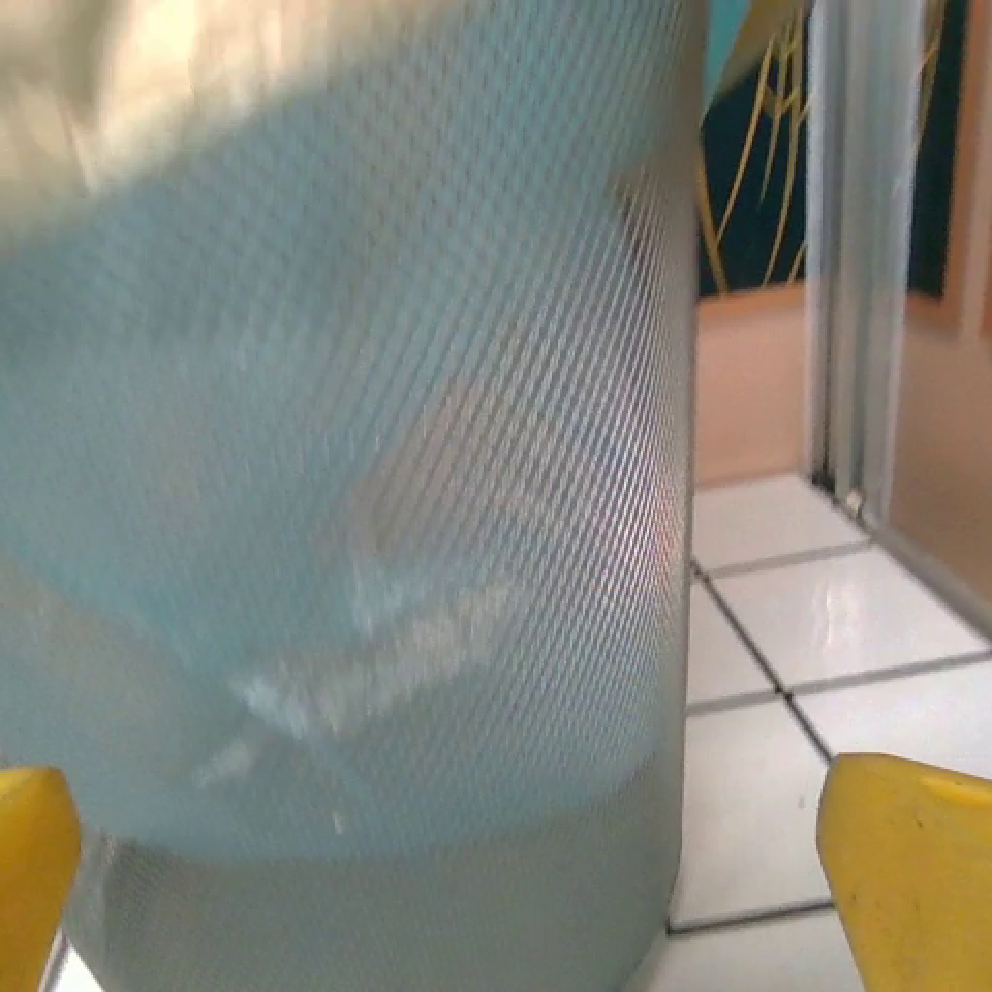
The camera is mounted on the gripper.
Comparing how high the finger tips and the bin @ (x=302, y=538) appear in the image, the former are lower.
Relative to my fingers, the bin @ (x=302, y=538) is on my left.
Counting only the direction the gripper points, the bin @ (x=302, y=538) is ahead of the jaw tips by 1.7 inches.
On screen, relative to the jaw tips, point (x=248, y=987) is lower.
